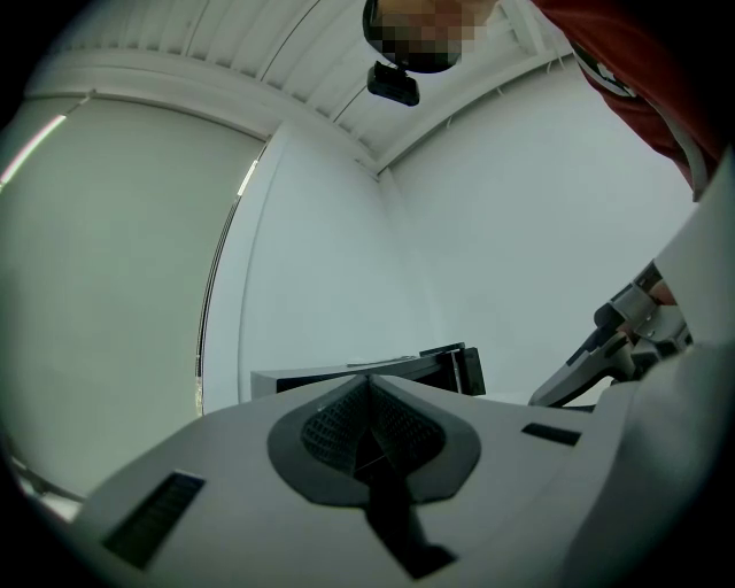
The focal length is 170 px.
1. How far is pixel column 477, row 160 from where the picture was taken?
Pixel column 477, row 160 lies at roughly 106.1 centimetres from the camera.
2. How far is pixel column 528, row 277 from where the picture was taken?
Pixel column 528, row 277 lies at roughly 77.6 centimetres from the camera.
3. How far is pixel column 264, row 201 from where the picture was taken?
Pixel column 264, row 201 lies at roughly 65.3 centimetres from the camera.
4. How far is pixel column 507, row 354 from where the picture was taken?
Pixel column 507, row 354 lies at roughly 79.0 centimetres from the camera.
